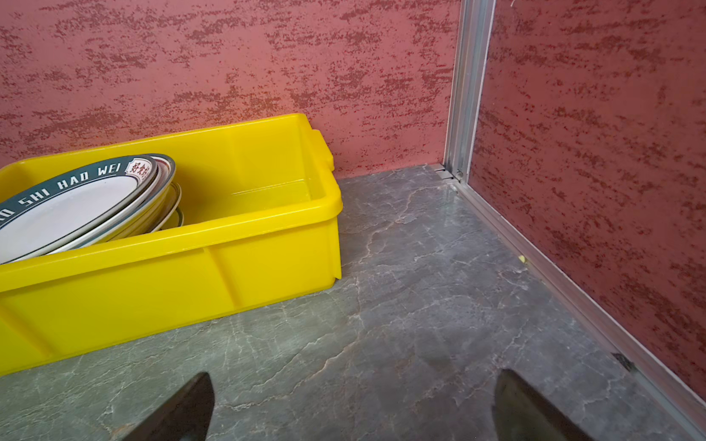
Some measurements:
The point at column 642, row 388 — depth? Use a full sentence.
The camera is separated from the point at column 642, row 388 by 192 mm.
Depth of the point at column 258, row 439 from the viewer? Use a full sentence.
Measured from the camera, the point at column 258, row 439 is 179 mm away.
Distance of the point at column 137, row 423 from the lens? Use a full sentence.
The distance between the camera and the point at column 137, row 423 comes out to 193 mm.
Depth to the point at column 648, row 49, please. Use a full sentence.
In camera coordinates, the point at column 648, row 49 has a depth of 240 mm.
Would you say the point at column 131, row 352 lies more than 100 mm from where the camera is?
yes
